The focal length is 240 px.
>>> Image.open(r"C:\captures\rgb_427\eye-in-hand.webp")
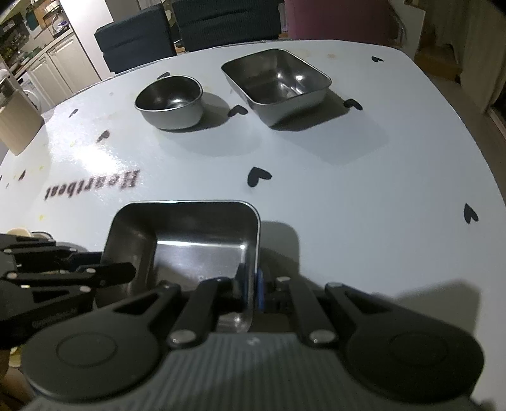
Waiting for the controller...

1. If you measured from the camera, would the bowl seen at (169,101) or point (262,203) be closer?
Point (262,203)
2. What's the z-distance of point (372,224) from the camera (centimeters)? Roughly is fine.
About 19 cm
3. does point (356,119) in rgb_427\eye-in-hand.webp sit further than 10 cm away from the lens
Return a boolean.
True
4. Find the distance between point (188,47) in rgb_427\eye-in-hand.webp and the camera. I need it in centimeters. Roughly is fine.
About 68 cm
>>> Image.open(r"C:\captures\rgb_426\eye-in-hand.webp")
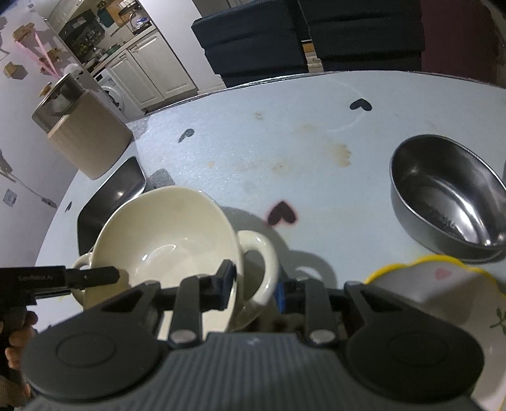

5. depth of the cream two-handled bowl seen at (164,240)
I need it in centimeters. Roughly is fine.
About 22 cm
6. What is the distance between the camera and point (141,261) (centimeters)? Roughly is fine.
About 22 cm
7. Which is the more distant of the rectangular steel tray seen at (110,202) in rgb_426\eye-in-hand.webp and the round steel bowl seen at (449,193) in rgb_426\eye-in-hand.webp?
The rectangular steel tray
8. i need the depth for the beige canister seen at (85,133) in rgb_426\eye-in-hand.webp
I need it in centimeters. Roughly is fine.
About 34 cm
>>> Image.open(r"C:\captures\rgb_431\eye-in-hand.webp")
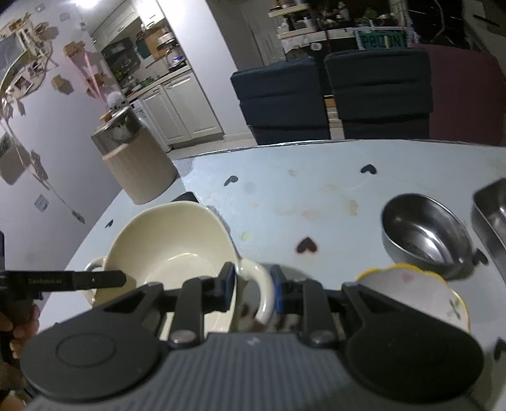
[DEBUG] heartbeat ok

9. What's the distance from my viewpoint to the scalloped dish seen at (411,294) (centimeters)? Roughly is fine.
About 18 cm
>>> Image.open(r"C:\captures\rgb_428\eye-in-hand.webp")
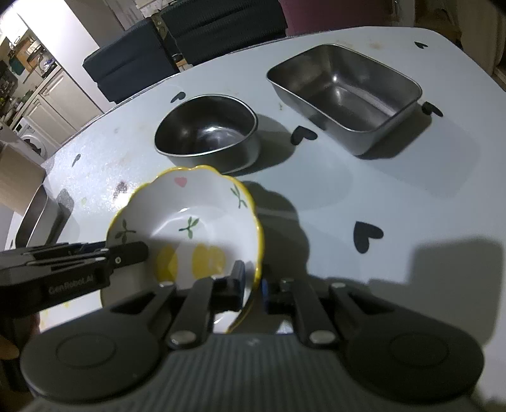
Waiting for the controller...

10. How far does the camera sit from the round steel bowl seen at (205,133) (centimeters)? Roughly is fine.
About 25 cm
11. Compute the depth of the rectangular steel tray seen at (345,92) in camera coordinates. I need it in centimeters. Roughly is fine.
About 23 cm
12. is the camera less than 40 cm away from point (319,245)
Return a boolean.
True
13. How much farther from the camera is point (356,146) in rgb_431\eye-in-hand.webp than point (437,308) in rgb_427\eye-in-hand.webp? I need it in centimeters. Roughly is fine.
25 cm
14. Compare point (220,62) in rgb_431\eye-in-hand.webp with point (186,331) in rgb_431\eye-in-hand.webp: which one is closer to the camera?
Point (186,331) in rgb_431\eye-in-hand.webp
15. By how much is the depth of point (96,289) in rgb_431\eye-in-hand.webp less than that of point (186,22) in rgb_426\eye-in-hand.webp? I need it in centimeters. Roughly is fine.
110 cm
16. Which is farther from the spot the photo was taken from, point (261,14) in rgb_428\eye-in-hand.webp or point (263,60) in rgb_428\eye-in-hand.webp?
Point (261,14) in rgb_428\eye-in-hand.webp
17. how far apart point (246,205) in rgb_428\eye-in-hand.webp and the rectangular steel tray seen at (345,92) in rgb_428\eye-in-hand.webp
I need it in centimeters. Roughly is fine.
About 18 cm
